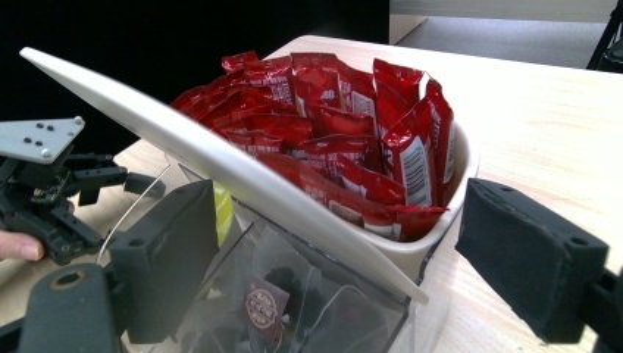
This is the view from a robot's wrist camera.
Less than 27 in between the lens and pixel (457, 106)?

yes

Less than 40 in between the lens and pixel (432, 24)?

no

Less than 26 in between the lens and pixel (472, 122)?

yes

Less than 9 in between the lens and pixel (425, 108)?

yes

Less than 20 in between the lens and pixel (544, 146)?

yes

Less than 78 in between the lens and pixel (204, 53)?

yes

